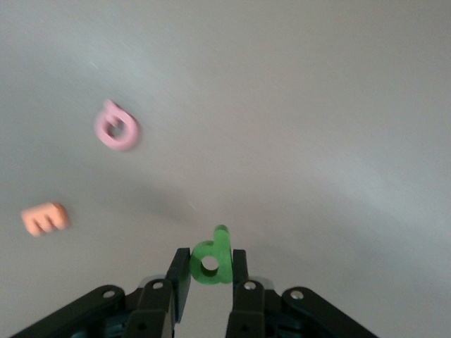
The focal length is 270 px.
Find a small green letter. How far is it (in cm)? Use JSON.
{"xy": [216, 248], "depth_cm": 15.2}
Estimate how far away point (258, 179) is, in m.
0.241
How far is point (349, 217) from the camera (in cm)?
24.5
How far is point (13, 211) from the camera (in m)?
0.245
